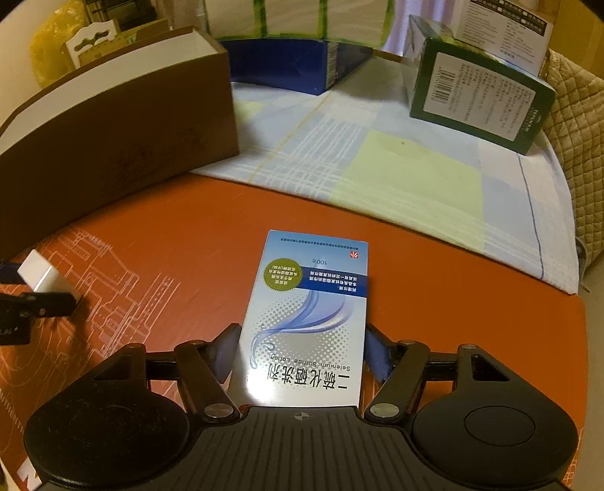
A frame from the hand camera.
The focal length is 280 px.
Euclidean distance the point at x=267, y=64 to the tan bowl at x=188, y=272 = can't see any tan bowl
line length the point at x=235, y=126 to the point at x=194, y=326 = 0.191 metres
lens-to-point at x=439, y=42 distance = 0.232 metres
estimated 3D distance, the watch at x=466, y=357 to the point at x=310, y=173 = no watch in view
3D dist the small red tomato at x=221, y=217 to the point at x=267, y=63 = no small red tomato in this image
